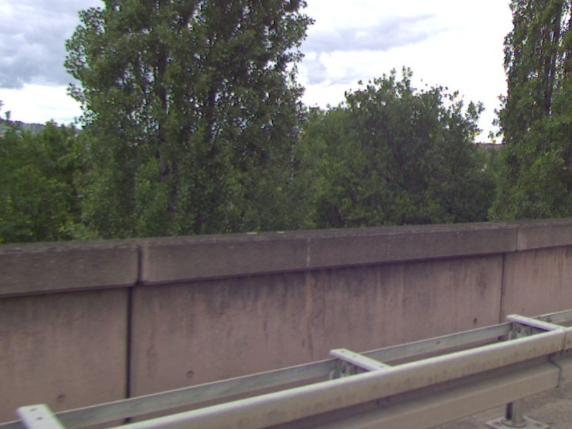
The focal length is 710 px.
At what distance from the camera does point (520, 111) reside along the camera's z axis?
810 inches

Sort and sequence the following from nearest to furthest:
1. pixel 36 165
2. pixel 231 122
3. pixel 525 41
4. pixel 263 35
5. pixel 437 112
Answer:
pixel 263 35, pixel 231 122, pixel 525 41, pixel 36 165, pixel 437 112

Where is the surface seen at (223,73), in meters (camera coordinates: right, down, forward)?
(-1.11, -2.47, 13.04)

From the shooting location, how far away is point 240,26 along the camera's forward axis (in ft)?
43.2

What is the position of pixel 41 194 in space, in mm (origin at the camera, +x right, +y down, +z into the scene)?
(-7881, -648, 24243)

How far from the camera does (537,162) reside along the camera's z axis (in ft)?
58.4

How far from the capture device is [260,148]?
13.4m

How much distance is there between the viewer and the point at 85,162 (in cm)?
1421

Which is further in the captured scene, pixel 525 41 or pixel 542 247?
pixel 525 41

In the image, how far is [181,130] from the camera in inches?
517

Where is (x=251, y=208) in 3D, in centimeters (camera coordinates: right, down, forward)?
(-61, -12, 1330)

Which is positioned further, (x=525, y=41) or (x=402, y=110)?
(x=402, y=110)

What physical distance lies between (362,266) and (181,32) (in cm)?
889

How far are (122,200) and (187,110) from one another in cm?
213

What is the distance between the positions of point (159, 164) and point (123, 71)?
1.99 meters

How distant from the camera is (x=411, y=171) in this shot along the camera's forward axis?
3760 centimetres

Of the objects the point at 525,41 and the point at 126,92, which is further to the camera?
the point at 525,41

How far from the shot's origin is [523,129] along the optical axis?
844 inches

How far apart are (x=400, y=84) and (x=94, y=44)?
25.1 meters

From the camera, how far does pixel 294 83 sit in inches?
620

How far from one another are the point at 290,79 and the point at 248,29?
3480 mm

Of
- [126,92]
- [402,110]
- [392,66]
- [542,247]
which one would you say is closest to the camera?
[542,247]

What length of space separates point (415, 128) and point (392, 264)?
2881cm
